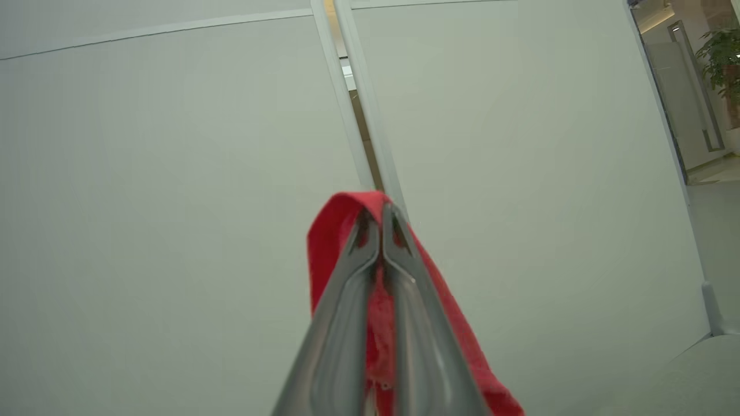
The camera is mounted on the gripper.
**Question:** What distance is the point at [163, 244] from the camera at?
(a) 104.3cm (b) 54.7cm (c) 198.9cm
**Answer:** (b)

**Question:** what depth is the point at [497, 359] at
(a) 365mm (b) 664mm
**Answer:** (b)

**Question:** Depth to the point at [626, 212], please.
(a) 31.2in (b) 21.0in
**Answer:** (a)

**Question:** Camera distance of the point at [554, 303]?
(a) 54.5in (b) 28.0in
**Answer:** (b)

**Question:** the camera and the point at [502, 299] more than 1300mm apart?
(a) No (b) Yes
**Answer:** (a)

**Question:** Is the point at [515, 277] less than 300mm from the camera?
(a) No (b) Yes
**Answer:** (a)

